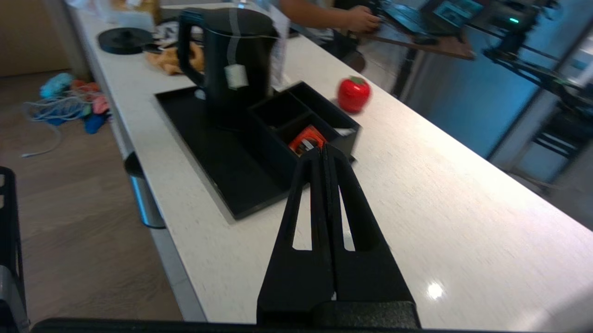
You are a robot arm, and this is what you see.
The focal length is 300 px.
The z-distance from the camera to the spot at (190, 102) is 63 cm.
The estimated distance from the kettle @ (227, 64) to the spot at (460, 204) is 44 cm.
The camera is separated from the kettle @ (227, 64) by 49 cm.
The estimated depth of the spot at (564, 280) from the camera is 38 cm.
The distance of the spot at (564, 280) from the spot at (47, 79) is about 273 cm.
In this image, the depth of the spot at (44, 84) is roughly 199 cm.
